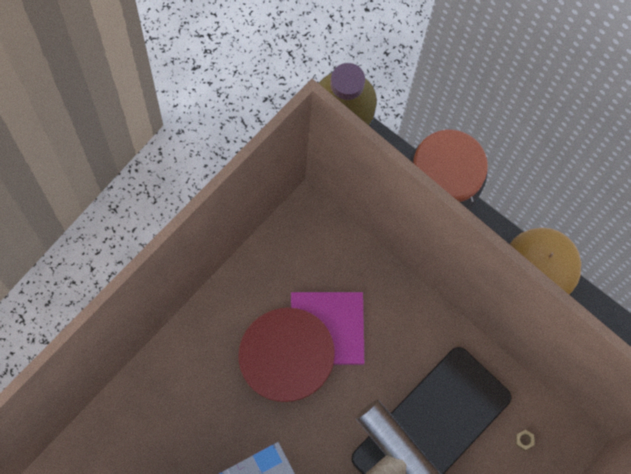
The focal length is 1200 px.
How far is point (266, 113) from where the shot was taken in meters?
1.87

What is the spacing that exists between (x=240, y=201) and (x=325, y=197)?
0.16 meters

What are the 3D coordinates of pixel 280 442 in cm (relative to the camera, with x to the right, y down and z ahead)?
(-3.3, 19.0, 111.5)

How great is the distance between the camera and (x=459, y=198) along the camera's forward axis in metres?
1.07

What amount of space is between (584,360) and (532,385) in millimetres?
142

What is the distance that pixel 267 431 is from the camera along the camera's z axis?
3.664ft

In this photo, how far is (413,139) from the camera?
5.963 feet

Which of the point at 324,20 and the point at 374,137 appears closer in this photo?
the point at 374,137

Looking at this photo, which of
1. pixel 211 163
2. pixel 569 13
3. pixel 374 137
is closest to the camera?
pixel 374 137

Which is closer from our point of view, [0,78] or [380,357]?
[380,357]

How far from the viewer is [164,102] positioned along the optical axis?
1.87 meters

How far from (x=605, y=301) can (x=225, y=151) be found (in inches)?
32.55

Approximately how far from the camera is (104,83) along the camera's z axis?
1560mm

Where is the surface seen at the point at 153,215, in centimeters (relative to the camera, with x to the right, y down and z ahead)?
(-24.6, -3.3, 181.9)

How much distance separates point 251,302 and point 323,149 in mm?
174

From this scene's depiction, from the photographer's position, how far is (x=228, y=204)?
1.02 meters

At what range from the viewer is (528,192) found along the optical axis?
168.5cm

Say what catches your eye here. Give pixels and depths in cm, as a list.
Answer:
- coaster [286, 355]: 112.4 cm
